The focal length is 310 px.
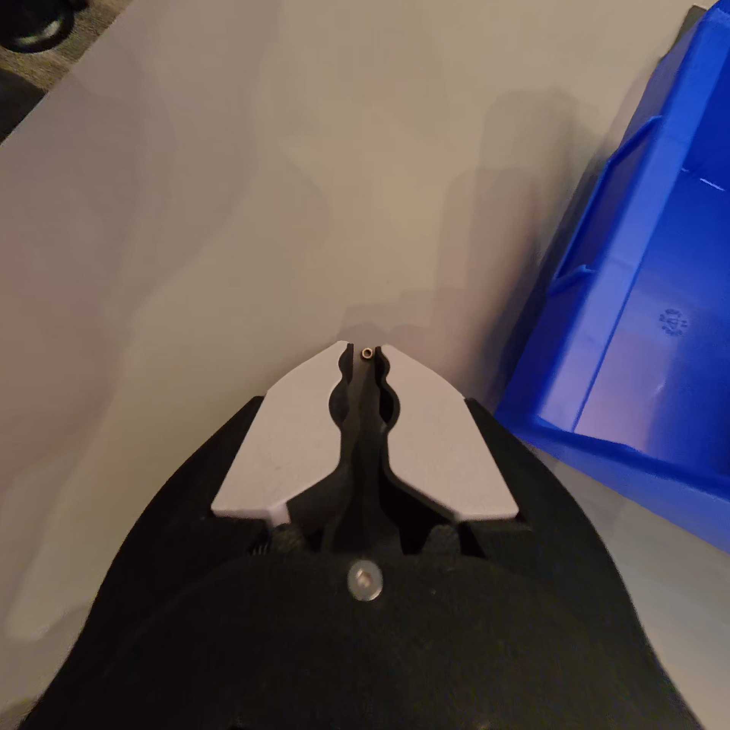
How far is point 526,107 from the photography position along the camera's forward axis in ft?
0.59

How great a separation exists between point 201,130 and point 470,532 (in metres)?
0.22

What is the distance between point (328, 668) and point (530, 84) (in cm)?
27.5

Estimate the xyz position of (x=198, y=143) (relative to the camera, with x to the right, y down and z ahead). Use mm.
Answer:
(-88, -117, 162)

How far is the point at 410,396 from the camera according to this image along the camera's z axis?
9.6cm

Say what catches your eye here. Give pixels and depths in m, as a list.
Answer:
- tiny brass-coloured nut (367, 353): 0.150 m

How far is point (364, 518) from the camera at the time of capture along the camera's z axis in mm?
136

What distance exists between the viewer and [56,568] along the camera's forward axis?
0.12 m

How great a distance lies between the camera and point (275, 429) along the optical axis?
84mm

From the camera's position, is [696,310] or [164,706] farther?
[696,310]

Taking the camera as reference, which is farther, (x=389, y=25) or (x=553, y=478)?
(x=389, y=25)

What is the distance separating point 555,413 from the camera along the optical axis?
0.321ft

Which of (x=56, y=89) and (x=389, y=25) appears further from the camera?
(x=389, y=25)

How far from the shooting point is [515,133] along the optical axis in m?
0.18

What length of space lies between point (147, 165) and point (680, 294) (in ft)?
0.94

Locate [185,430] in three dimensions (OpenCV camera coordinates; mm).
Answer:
(-81, 30, 137)

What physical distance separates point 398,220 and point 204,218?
0.326 ft

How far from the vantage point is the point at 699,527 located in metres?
0.11
